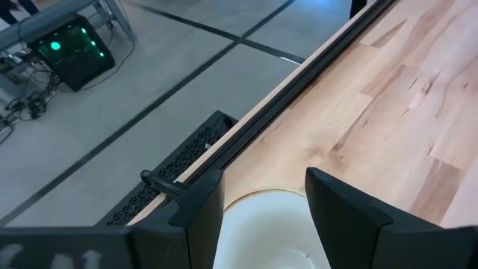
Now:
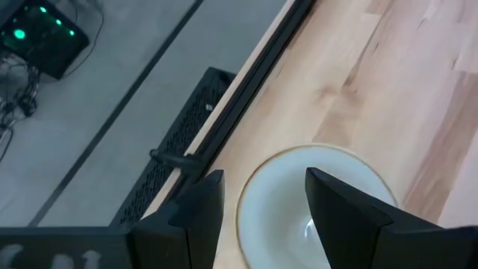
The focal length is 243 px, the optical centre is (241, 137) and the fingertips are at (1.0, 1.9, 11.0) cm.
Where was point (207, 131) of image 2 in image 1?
[200, 164]
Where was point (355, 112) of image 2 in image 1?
[338, 175]
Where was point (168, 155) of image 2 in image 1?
[158, 178]
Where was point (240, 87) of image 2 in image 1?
[239, 131]
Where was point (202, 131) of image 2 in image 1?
[195, 163]
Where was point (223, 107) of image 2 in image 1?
[220, 146]
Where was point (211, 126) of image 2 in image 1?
[205, 161]
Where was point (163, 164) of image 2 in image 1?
[151, 186]
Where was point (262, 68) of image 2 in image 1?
[262, 120]
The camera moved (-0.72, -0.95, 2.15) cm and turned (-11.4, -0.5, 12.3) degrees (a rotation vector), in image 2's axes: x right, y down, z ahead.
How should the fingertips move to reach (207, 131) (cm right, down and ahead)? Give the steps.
In image 1: (200, 164)
Lens distortion: small
Without the rotation = (200, 164) rotated by (11.4, 0.5, -12.3) degrees = (204, 124)
Disparity in y = 124 − 131 = -7 px, too small to triangulate
Depth ≈ 31.3 cm
Right of the camera = (x − centre x) × depth / focal length = (207 − 241) × 31.3 / 243 = -4.4 cm
Down from the camera = (y − centre y) × depth / focal length = (131 − 137) × 31.3 / 243 = -0.8 cm
From the fingertips = (right, down, depth) − fingertips = (-4.4, -0.8, 31.3) − (1.0, 1.9, 11.0) = (-5.4, -2.7, 20.3) cm
Would the fingertips close on that exact spot? no
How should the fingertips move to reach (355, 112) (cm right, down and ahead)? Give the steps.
In image 1: (338, 175)
Lens distortion: small
Without the rotation = (338, 175) rotated by (11.4, 0.5, -12.3) degrees = (341, 105)
Disparity in x = 341 − 355 = -14 px
Pixels from centre = 341 − 241 = 100 px
Depth = (focal length × move right − pixels from centre × move ahead) / disparity = (243 × (-0.72) − 100 × 2.15) / (-14) = (-174.96 − 215) / (-14) = -389.96 / (-14) = 27.9 cm
Right of the camera = (x − centre x) × depth / focal length = (355 − 241) × 27.9 / 243 = 13.1 cm
Down from the camera = (y − centre y) × depth / focal length = (112 − 137) × 27.9 / 243 = -2.9 cm
From the fingertips = (right, down, depth) − fingertips = (13.1, -2.9, 27.9) − (1.0, 1.9, 11.0) = (12.1, -4.8, 16.9) cm
Would the fingertips close on that exact spot? no
